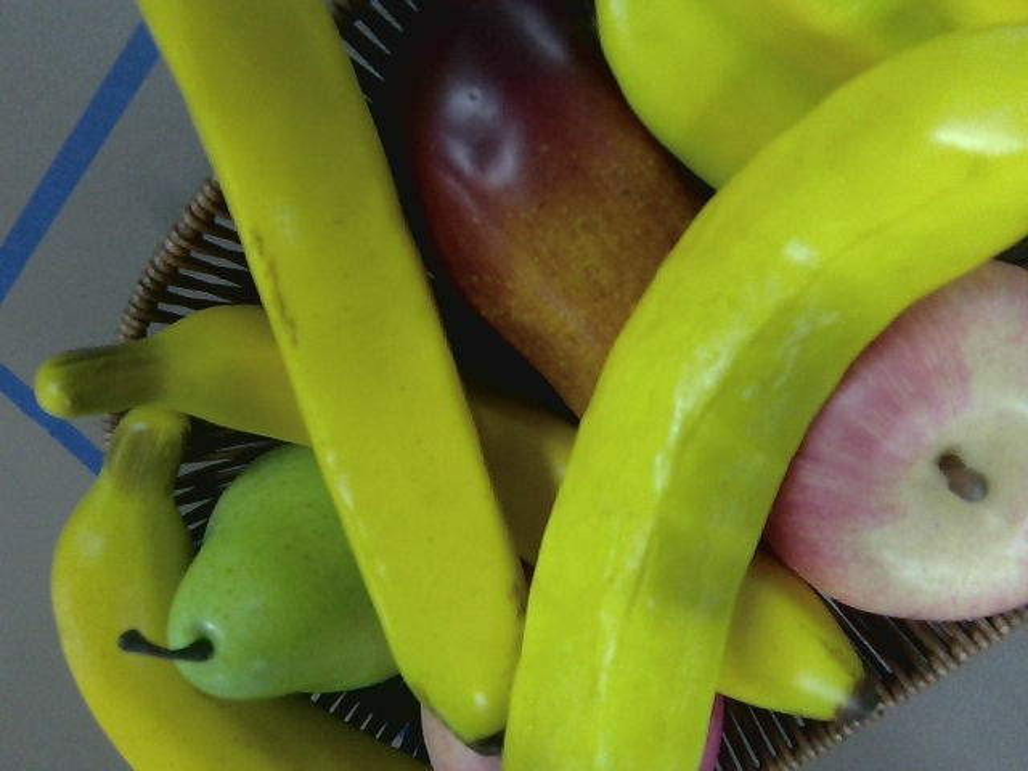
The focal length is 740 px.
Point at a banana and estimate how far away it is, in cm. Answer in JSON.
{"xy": [262, 71], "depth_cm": 14.4}
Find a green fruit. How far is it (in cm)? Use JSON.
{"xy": [273, 593], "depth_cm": 17.6}
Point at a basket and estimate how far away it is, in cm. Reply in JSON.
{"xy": [198, 272], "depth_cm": 20.4}
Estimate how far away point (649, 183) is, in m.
0.156
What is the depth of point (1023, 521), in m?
0.143
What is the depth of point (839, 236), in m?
0.121
